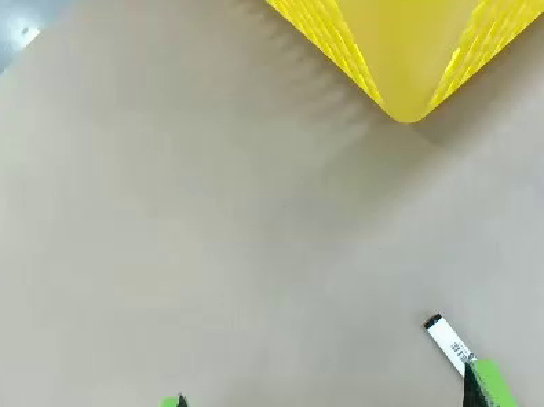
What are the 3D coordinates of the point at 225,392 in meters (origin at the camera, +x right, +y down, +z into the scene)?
(-0.025, 0.097, 0.243)

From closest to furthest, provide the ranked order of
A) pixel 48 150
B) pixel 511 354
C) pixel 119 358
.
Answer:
pixel 511 354 < pixel 119 358 < pixel 48 150

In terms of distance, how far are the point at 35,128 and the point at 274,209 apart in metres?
0.174

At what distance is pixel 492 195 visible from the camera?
230mm

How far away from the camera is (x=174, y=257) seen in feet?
0.864

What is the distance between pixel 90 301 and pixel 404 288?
0.570 ft

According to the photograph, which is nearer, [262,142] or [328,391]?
[328,391]

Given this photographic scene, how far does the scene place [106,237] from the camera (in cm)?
27.6

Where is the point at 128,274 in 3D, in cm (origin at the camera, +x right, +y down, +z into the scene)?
(-8.0, 3.9, 26.8)

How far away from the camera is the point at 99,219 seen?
0.279m

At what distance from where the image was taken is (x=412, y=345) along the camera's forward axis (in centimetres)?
22.6

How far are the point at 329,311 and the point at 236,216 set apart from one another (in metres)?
0.069

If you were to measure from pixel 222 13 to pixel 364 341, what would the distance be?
0.667ft

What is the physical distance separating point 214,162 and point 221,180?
0.44 inches

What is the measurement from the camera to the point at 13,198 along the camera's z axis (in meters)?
0.299

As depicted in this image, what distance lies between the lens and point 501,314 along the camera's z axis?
21.9cm

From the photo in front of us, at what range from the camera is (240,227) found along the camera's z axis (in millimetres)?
258

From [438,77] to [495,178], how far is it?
0.279ft

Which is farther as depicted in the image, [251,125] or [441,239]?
[251,125]

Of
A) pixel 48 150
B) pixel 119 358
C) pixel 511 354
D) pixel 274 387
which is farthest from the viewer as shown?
pixel 48 150

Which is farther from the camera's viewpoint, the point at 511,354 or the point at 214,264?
the point at 214,264

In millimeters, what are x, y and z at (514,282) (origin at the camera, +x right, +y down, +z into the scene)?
(117, 38, 220)

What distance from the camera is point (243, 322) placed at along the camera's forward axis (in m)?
0.248
